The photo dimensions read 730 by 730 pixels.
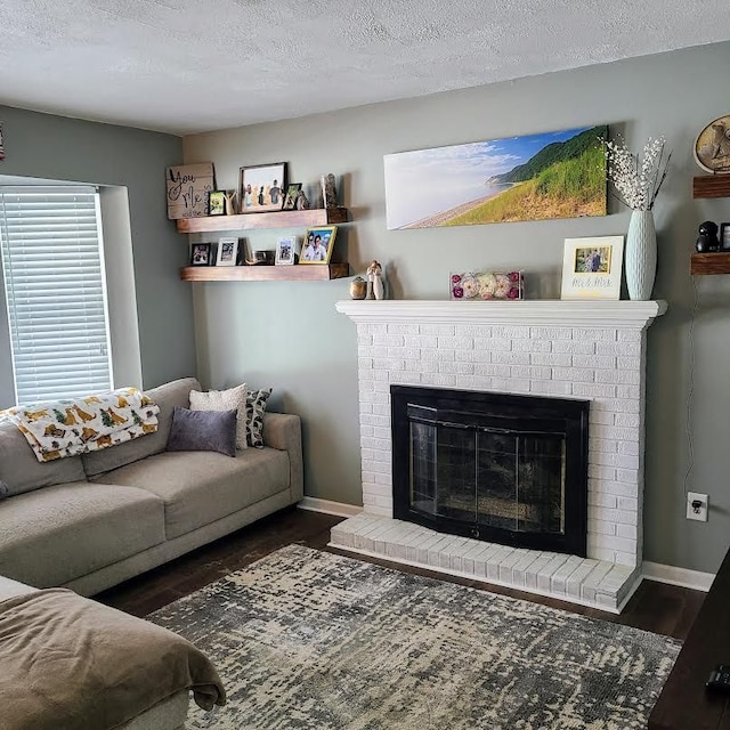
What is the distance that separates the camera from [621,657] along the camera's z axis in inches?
110

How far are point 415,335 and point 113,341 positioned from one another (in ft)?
6.61

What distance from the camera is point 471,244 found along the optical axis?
3.79m

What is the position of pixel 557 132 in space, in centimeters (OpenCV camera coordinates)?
(90, -109, 346)

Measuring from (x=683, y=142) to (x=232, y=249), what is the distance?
2.65 metres

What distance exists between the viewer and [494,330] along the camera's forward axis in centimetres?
370

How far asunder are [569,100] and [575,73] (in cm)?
12

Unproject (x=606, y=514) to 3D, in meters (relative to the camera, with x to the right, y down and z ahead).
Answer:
(1.14, 0.71, 3.48)

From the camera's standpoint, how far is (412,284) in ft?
13.2

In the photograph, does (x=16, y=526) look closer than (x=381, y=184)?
Yes

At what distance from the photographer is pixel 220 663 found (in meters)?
2.85

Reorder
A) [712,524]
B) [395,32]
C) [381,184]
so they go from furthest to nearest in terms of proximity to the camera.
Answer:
[381,184]
[712,524]
[395,32]

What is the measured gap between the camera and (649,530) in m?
3.50

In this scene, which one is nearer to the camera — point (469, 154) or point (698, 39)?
point (698, 39)

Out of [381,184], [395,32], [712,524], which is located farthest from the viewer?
[381,184]

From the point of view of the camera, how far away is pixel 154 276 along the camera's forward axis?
471 centimetres

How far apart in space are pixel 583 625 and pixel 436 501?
43.7 inches

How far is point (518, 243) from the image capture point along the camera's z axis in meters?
3.65

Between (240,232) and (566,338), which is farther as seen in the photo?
(240,232)

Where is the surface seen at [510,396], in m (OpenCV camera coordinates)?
(0.72, 0.16, 3.68)

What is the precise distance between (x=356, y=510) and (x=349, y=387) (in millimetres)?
744

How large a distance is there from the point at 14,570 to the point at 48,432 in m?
0.89

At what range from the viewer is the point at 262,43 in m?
2.84
